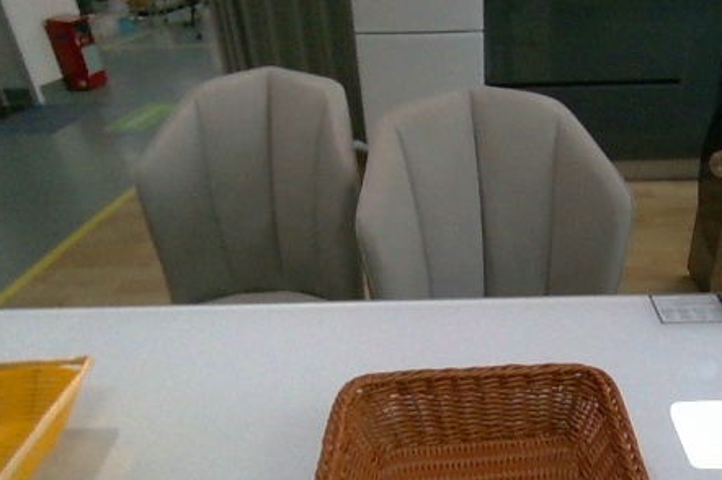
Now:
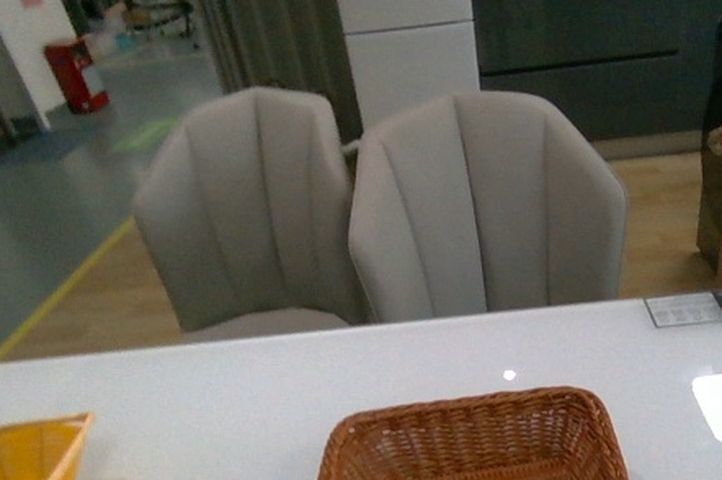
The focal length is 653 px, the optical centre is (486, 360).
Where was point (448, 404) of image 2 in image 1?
[458, 372]
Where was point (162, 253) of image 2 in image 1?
[159, 224]
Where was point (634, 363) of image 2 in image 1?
[639, 354]
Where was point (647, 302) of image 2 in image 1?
[653, 299]
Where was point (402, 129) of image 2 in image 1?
[416, 117]
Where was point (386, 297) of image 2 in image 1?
[387, 280]
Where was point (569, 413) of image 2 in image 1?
[578, 391]
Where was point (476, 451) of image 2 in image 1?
[482, 422]
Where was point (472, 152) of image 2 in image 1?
[484, 146]
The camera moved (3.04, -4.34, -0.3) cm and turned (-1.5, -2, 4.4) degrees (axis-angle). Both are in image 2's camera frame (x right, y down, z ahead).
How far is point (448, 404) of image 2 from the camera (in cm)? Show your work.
Same point in image 1: (458, 372)
Lens distortion: small
Without the rotation = (458, 372) rotated by (1.5, 2, -4.4) degrees = (481, 356)
Shift in y = 356 - 404 = -48 px
Pixels from centre = 356 - 360 = -4 px
Depth = (focal length · move down - pixels from centre · move ahead) / shift = (653 · (-4.34) - (-4) · (-0.3)) / (-48) = (-2834.02 - 1.2) / (-48) = -2835.22 / (-48) = 59.1 cm
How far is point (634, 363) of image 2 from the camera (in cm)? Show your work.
Same point in image 1: (639, 354)
Lens distortion: small
Without the rotation = (639, 354) rotated by (1.5, 2, -4.4) degrees = (662, 324)
Shift in y = 324 - 363 = -39 px
Pixels from centre = 324 - 360 = -36 px
Depth = (focal length · move down - pixels from centre · move ahead) / shift = (653 · (-4.34) - (-36) · (-0.3)) / (-39) = (-2834.02 - 10.8) / (-39) = -2844.82 / (-39) = 72.9 cm
